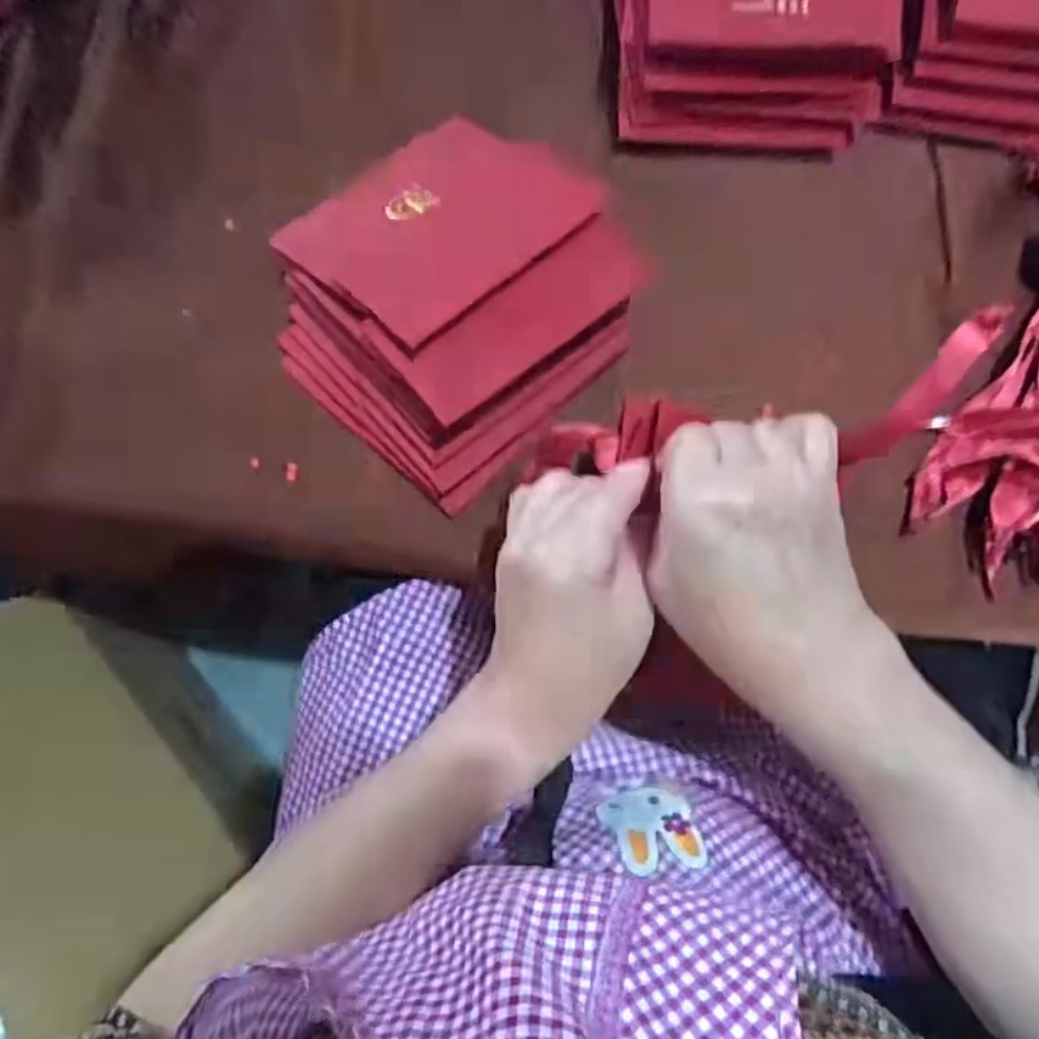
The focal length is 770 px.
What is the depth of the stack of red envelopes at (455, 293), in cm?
42.5
